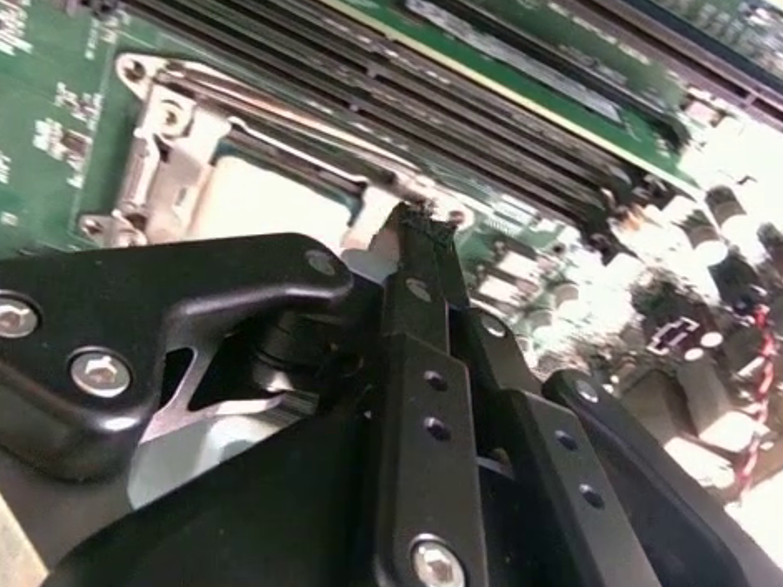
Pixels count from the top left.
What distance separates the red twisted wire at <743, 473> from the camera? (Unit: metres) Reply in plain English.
Maybe 0.203 m.

